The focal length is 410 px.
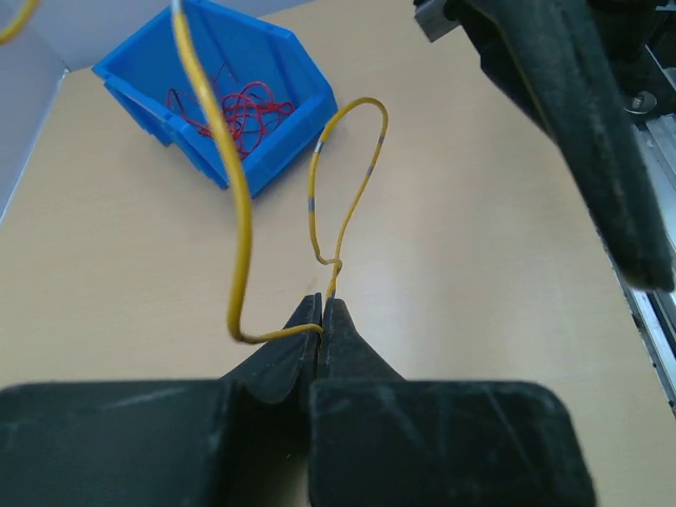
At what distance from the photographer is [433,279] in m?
0.370

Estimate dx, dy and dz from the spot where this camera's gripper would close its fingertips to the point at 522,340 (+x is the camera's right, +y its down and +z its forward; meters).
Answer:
(0.150, 0.048, 0.178)

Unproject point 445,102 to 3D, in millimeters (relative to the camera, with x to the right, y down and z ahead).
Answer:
(118, -177, 466)

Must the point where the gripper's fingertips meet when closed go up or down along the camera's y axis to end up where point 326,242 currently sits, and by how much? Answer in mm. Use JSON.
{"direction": "up", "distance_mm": 33}

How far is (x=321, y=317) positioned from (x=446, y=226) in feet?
0.972

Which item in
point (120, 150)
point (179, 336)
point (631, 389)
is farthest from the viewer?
point (120, 150)

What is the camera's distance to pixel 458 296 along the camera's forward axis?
35.8 centimetres

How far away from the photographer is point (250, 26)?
437 millimetres

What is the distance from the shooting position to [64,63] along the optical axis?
2.380 ft

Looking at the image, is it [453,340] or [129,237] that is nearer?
[453,340]

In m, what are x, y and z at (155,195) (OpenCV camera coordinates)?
(-0.231, -0.079, 0.512)

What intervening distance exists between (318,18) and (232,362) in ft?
1.675

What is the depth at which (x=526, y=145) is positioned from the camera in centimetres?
41.3

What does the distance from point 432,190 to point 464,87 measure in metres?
0.148

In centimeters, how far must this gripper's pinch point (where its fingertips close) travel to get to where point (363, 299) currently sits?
23.1

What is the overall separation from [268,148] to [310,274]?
0.448ft

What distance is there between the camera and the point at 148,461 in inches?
1.17

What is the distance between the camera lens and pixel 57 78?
0.706m

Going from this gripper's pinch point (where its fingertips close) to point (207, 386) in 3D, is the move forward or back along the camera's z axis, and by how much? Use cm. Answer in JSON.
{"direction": "back", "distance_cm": 11.6}

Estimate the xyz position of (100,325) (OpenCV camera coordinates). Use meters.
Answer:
(-0.257, 0.071, 0.438)

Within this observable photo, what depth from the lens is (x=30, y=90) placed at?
0.652 m

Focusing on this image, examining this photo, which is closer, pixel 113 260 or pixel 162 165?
pixel 113 260

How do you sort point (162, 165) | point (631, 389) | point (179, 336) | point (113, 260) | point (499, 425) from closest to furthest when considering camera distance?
point (499, 425) < point (631, 389) < point (179, 336) < point (113, 260) < point (162, 165)

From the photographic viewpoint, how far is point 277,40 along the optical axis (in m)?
0.421

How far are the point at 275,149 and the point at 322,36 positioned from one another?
25.9 cm

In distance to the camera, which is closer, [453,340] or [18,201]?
[453,340]

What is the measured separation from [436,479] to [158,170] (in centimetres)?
57.5
